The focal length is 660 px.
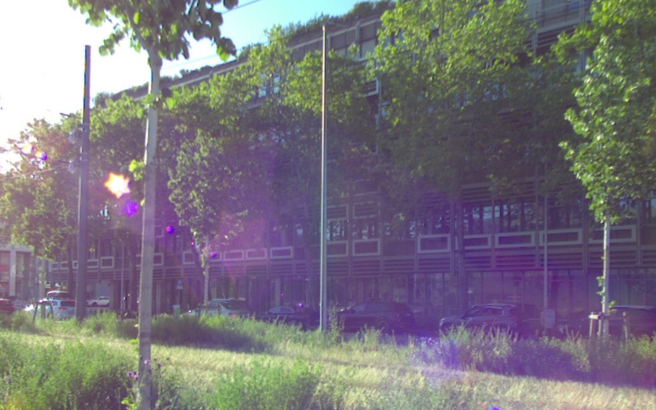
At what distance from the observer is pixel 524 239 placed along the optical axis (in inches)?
1554

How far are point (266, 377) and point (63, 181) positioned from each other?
4451cm

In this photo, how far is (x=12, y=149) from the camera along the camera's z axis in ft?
180

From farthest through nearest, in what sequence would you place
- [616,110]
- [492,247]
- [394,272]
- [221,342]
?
[394,272]
[492,247]
[221,342]
[616,110]

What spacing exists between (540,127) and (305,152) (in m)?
14.2

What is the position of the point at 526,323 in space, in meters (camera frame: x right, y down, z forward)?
(8.65, 5.10, 29.82)

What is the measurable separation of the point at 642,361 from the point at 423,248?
32.2 meters

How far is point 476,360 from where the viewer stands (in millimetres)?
12282

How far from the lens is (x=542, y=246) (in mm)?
37839

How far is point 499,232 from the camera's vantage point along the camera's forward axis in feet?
142

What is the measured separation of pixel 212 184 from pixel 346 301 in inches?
1115

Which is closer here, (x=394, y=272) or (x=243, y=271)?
(x=394, y=272)

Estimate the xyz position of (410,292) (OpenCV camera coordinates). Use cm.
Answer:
(648, 674, 5295)

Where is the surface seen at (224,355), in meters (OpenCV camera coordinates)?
(-2.24, 3.17, 13.95)

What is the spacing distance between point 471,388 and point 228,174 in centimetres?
1237

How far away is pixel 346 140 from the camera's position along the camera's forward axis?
36324 mm

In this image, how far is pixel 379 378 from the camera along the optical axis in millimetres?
9626

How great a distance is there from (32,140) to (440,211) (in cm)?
3020

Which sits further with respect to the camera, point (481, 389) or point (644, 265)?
point (644, 265)

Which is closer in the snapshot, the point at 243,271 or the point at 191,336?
the point at 191,336

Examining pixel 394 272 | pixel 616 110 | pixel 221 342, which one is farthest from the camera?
pixel 394 272

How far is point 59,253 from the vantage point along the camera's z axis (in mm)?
25613

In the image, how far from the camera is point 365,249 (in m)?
45.8
